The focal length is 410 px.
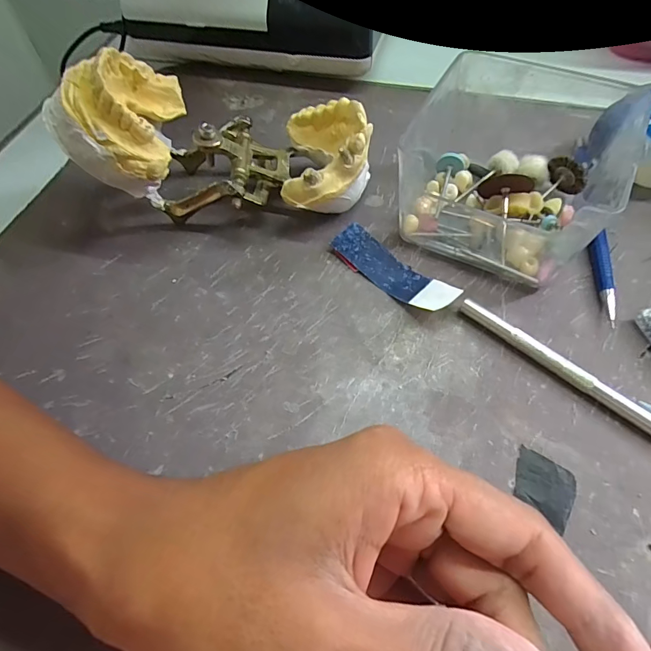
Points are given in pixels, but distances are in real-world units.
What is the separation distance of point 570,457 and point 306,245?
0.17 meters

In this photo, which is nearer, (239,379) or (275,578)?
(275,578)

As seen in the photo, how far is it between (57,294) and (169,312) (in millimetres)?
65

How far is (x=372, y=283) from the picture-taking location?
22.3 cm

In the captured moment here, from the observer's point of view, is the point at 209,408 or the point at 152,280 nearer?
the point at 209,408

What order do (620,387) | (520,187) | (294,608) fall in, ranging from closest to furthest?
1. (294,608)
2. (620,387)
3. (520,187)

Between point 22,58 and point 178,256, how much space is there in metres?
0.62

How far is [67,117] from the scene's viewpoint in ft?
0.63

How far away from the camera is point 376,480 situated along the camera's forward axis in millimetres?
110

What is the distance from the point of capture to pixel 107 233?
0.820 ft

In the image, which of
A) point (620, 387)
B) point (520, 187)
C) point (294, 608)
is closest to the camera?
point (294, 608)

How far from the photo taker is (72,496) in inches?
4.67

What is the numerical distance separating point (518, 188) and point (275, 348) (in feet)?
0.51

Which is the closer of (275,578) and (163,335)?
(275,578)

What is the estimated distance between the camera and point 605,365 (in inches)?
7.64

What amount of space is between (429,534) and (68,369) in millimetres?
182

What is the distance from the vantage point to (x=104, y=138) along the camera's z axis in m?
0.20

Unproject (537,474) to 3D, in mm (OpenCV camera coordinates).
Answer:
(87, 61, 170)

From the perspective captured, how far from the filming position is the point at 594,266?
0.22 metres

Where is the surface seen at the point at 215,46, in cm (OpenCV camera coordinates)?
(-8.3, -21.1, 31.4)

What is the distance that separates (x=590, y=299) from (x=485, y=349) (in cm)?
6.5

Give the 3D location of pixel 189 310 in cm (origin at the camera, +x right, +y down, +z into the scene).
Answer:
(-7.2, -0.8, 22.0)

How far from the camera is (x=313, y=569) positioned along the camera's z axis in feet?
0.34
